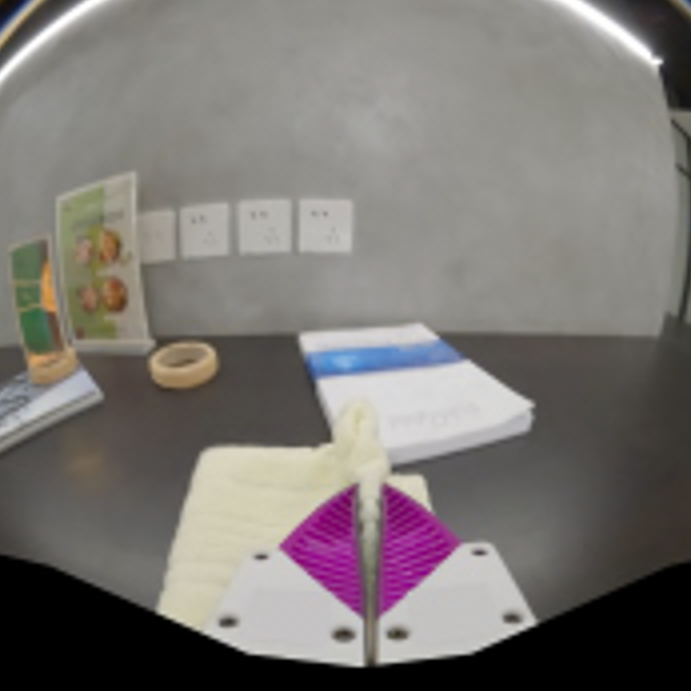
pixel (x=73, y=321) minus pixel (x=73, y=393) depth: 0.146 m
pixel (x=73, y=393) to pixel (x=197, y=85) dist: 0.532 m
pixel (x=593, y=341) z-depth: 0.625 m
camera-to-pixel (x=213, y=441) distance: 0.332 m
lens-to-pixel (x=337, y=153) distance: 0.506 m
